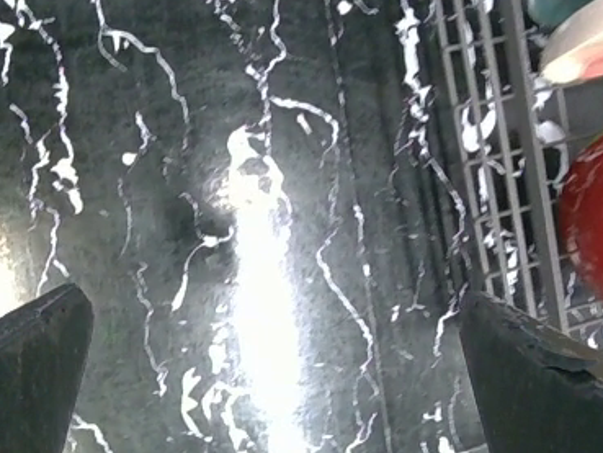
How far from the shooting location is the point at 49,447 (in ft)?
0.397

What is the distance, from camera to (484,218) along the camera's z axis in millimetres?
357

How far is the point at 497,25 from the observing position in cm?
35.4

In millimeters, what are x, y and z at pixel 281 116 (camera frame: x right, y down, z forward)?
(-10, -57, 330)

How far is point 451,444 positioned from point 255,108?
8.60 inches

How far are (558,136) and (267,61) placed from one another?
174 millimetres

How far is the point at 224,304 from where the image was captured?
1.081 ft

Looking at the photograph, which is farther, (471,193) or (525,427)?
(471,193)

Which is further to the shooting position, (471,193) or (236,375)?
(471,193)

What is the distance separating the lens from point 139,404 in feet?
1.059

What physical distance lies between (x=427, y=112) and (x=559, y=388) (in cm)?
26.5

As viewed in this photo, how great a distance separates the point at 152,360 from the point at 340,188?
13.2 cm

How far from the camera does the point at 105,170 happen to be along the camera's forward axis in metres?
0.310

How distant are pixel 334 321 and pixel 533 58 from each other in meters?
0.186

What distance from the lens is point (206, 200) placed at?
32.3 cm

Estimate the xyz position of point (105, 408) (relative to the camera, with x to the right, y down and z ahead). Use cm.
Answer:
(-9.9, 9.1, 31.9)

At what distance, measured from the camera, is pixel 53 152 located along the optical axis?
30.4 cm

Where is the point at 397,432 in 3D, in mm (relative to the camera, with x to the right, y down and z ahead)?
(54, 115, 358)

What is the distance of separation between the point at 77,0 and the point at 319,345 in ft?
0.698

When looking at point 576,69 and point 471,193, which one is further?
point 471,193

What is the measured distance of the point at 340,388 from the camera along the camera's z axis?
1.142 feet

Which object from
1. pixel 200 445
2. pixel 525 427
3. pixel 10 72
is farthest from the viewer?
pixel 200 445

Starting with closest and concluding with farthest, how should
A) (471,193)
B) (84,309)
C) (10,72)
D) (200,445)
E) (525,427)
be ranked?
1. (525,427)
2. (84,309)
3. (10,72)
4. (200,445)
5. (471,193)
